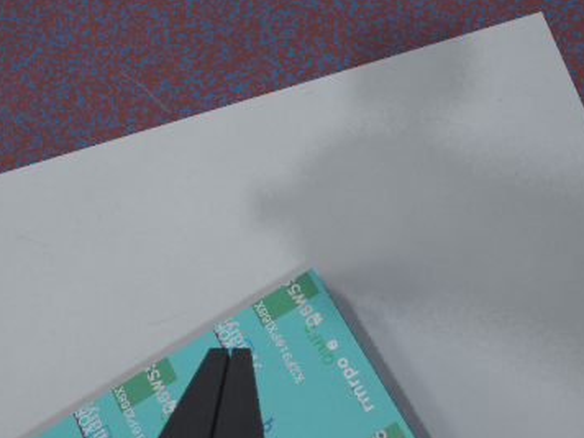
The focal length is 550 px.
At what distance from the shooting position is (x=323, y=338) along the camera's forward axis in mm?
219

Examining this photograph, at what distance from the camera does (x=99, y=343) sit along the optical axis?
0.830ft

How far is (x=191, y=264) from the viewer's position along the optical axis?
0.836ft

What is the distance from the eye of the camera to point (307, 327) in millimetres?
221

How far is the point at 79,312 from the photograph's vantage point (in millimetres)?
258

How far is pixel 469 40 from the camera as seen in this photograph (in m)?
0.259

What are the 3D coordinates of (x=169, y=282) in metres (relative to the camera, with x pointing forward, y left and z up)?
(0.254, 0.057, -0.029)

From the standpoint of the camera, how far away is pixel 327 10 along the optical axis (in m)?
0.275

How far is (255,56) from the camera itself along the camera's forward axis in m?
0.275

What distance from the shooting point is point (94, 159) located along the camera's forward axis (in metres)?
0.275
